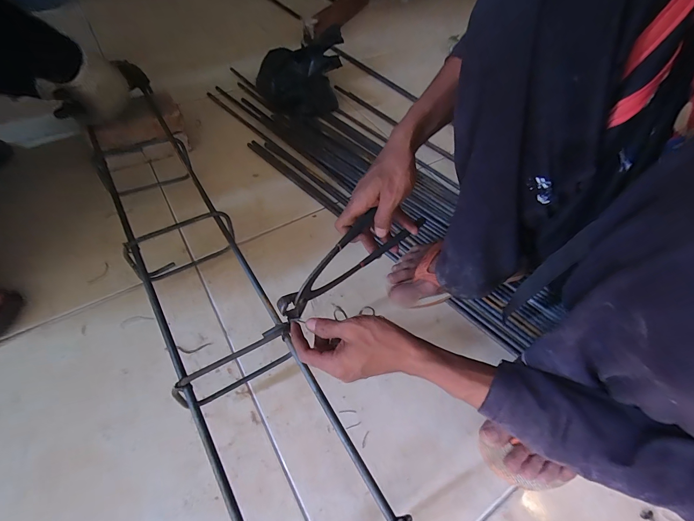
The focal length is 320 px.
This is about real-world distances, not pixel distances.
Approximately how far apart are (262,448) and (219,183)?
1.531 ft

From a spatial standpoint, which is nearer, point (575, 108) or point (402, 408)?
point (575, 108)

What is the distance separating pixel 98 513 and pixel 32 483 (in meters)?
0.080

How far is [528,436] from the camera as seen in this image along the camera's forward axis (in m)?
0.263

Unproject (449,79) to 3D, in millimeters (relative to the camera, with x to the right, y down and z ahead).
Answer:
(116, -206, 363)

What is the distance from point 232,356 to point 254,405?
10.9 cm

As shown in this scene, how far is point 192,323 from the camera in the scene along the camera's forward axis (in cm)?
46.3

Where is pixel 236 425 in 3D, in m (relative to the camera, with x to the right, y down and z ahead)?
(-0.136, 0.202, 0.395)

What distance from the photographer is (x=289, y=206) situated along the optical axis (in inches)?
23.97

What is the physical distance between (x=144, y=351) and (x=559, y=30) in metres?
0.532

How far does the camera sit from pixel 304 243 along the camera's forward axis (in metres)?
0.563

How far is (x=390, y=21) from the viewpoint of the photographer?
1168 millimetres

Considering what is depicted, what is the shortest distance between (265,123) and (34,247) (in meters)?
0.474

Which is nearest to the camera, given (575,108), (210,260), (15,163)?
(575,108)

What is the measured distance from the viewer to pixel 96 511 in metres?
0.342

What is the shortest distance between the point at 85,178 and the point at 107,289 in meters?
0.248

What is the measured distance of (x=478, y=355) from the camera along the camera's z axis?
473mm

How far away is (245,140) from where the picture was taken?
691 mm

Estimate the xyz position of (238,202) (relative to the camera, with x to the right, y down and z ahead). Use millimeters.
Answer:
(-201, -107, 598)

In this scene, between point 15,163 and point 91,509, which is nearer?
point 91,509

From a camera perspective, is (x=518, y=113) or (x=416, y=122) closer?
(x=518, y=113)

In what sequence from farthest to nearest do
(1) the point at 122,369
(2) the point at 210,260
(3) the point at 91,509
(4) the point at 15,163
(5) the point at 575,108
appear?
(4) the point at 15,163, (2) the point at 210,260, (1) the point at 122,369, (3) the point at 91,509, (5) the point at 575,108

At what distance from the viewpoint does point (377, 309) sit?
49.6 cm
